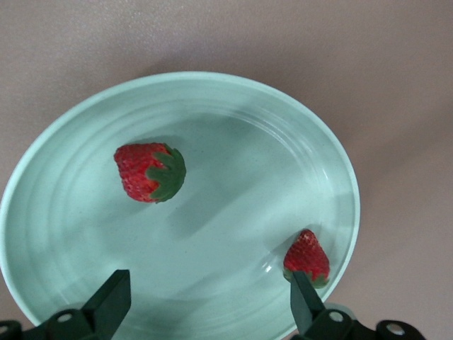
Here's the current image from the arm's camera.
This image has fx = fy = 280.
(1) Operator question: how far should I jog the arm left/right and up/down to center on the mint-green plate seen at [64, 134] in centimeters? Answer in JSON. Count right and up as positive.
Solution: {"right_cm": -6.3, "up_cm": 8.3}
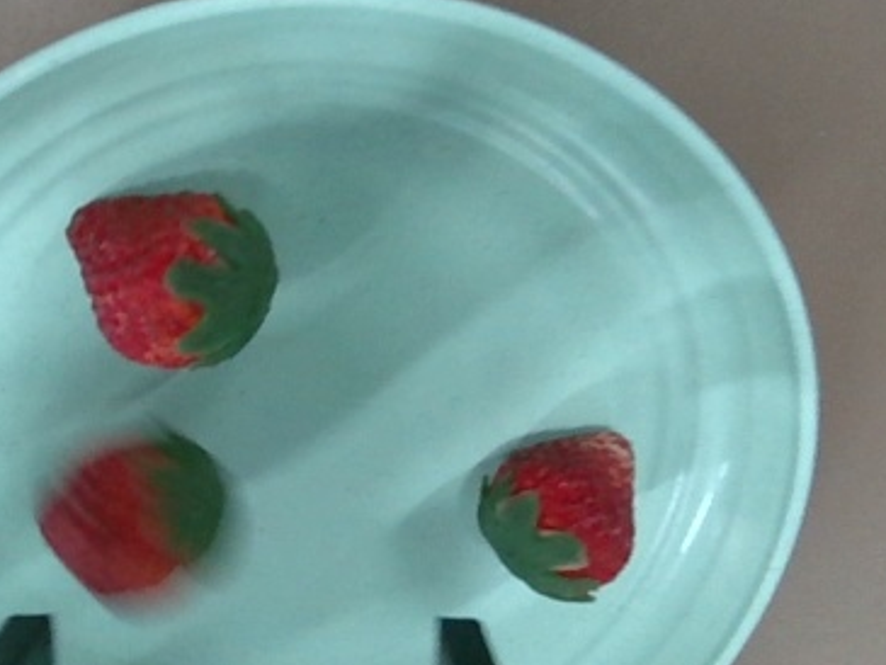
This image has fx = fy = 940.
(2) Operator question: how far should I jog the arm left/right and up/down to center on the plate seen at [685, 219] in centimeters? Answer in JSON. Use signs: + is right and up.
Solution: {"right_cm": 8.0, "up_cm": 7.7}
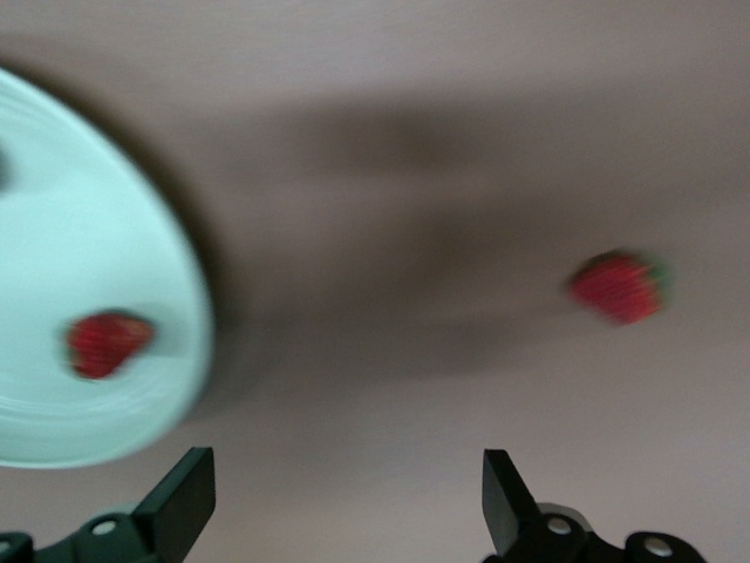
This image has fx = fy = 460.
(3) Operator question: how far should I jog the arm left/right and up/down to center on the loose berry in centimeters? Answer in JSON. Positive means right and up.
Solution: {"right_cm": 11.9, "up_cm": 5.8}
